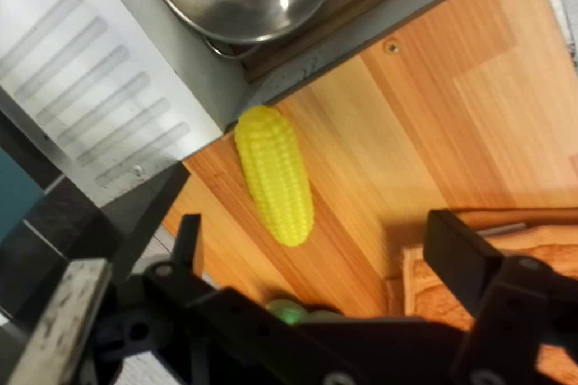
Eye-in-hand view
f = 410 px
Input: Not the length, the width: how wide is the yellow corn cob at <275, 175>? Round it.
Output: 3 cm.
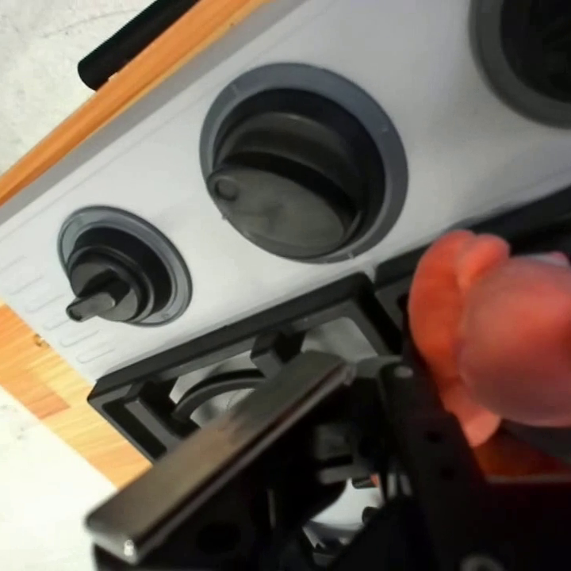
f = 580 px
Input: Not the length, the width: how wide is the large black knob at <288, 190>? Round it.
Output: 5 cm.
